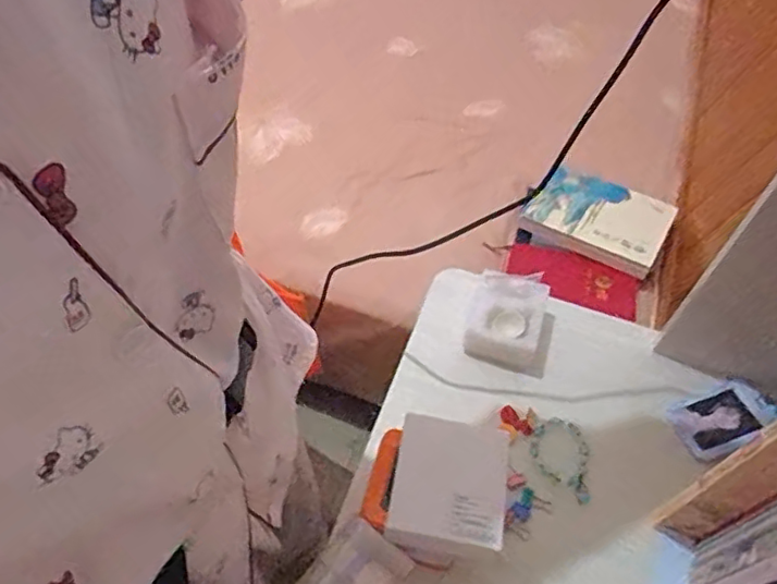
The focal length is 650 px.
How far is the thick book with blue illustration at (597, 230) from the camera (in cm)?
116.3
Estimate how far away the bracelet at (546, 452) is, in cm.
68.3
